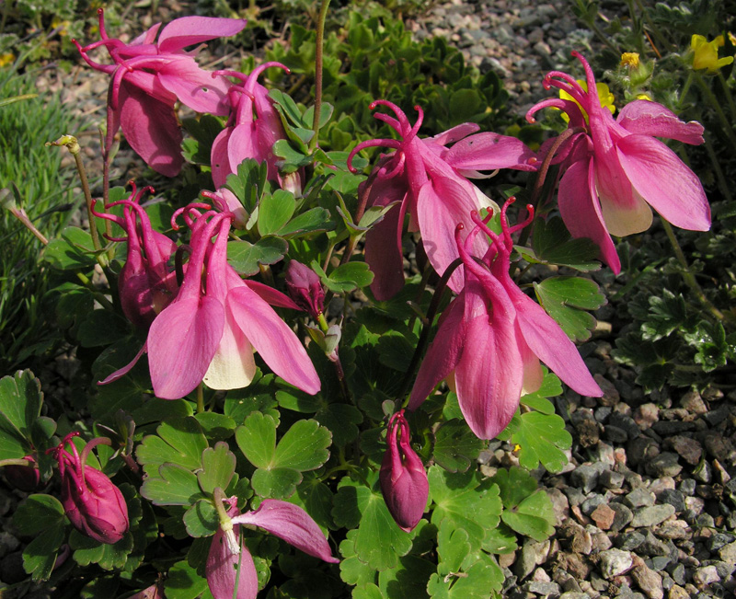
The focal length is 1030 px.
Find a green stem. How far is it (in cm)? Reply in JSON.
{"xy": [87, 193], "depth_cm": 22.0}
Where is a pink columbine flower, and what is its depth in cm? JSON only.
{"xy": [497, 340], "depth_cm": 18.3}
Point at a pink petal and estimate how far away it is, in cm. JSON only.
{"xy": [489, 376], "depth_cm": 18.2}
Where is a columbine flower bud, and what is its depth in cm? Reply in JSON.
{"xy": [403, 476], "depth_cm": 19.5}
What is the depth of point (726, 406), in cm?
27.8
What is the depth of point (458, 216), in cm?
20.5
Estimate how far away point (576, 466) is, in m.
0.271
